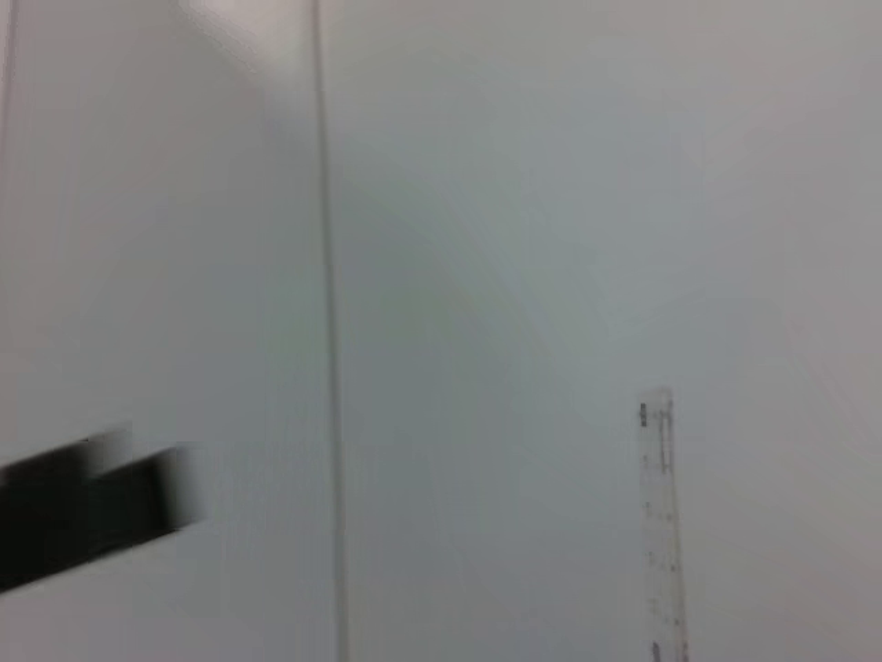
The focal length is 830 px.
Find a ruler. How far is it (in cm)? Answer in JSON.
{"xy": [666, 599], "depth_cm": 43.3}
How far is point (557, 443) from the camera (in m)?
0.480
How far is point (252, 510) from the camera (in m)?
0.570
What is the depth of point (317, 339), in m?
0.581
